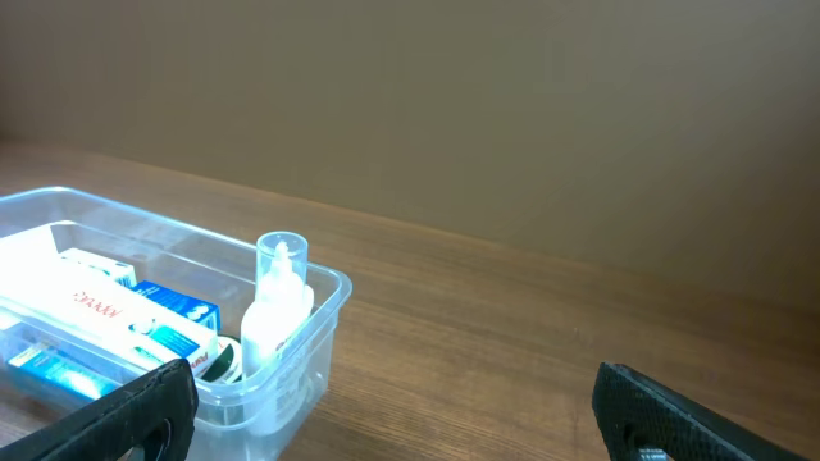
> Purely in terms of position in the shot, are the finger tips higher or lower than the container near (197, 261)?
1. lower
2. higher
1
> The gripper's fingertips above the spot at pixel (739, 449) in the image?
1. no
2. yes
2
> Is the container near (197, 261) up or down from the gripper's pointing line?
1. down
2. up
1
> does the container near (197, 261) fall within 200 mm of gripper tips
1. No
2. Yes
1
